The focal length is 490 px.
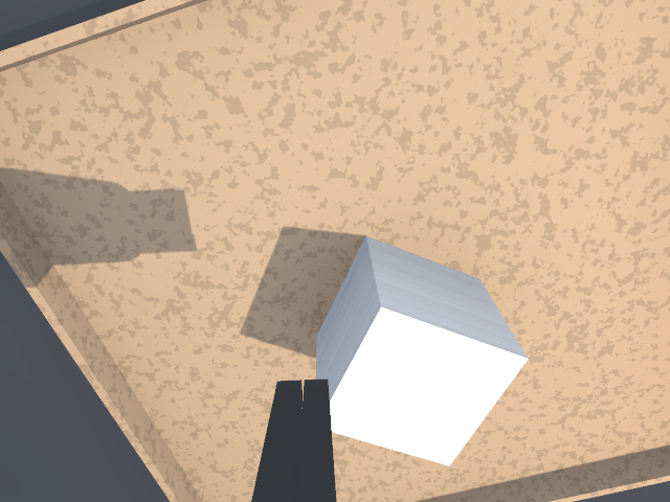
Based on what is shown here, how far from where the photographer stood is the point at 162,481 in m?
0.236

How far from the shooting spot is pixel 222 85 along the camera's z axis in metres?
0.171

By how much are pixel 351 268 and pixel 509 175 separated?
72 mm

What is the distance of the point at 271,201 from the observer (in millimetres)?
191

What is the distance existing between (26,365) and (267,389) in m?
0.112

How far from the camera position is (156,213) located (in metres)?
0.192

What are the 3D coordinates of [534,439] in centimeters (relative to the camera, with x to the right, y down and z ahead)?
(10.3, 9.8, 25.2)

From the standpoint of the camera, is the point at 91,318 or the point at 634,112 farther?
the point at 91,318

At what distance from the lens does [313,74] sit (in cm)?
17.1

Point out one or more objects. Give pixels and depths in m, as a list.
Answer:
- cube [414,354]: 0.158 m
- tray [320,142]: 0.181 m

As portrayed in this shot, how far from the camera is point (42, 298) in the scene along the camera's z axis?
0.621 ft

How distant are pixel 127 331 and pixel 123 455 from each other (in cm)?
8.2

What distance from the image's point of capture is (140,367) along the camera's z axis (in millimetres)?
224

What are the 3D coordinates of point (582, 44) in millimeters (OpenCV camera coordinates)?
(86, -72, 169)

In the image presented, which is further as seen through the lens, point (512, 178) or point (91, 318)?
point (91, 318)

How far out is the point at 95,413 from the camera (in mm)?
240

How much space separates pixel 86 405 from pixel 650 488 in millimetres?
308
